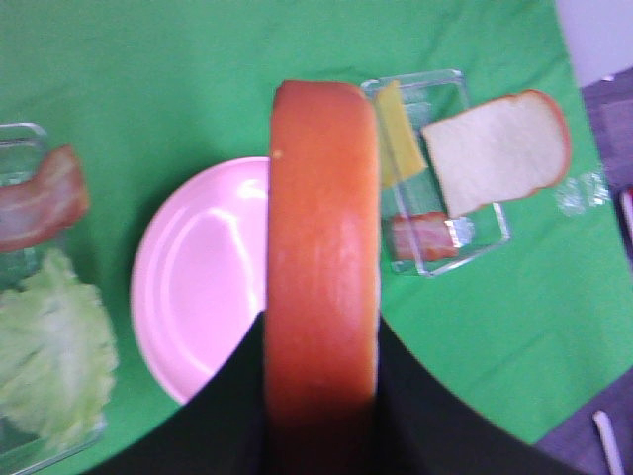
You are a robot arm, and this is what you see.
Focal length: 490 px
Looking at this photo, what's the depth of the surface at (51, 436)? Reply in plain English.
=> Approximately 11.6 in.
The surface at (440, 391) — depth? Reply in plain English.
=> Around 3.2 in.
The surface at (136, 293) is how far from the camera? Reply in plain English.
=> I'd say 13.0 in.
